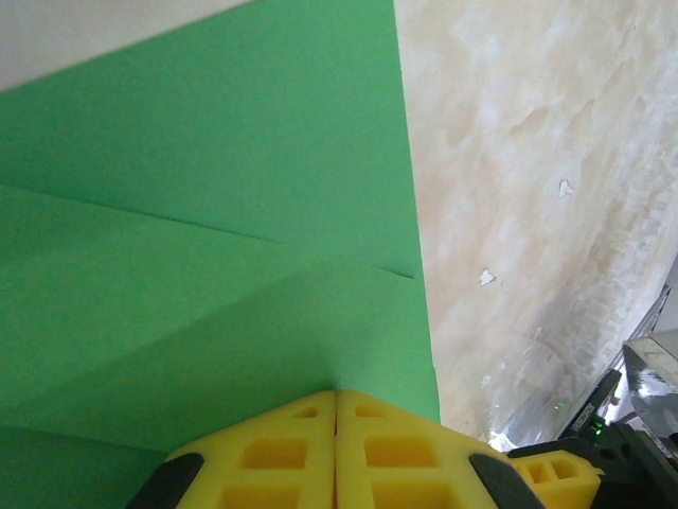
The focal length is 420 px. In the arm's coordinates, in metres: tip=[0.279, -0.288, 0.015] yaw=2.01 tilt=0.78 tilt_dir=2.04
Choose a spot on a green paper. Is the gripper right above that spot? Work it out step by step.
Green paper: pixel (252, 121)
Going straight down, the gripper lands at: (331, 407)
Gap right in the picture ≈ -0.016 m
Gap up in the picture ≈ 0.064 m
Picture right, in the arm's axes = (cos(yaw), sin(yaw)) = (cos(2.01), sin(2.01)) = (-0.425, 0.905)
Picture up, in the arm's axes = (-sin(yaw), cos(yaw)) = (-0.905, -0.425)
Move = gap right × picture right + gap up × picture up = -0.016 × (-0.425, 0.905) + 0.064 × (-0.905, -0.425) = (-0.051, -0.042) m
New position = tip + move = (0.279, -0.288) + (-0.051, -0.042) = (0.228, -0.330) m
Distance to move = √((-0.051)² + (-0.042)²) = 0.066 m
Lined up (within 0.02 m)? 0.066 ≥ 0.02, so no
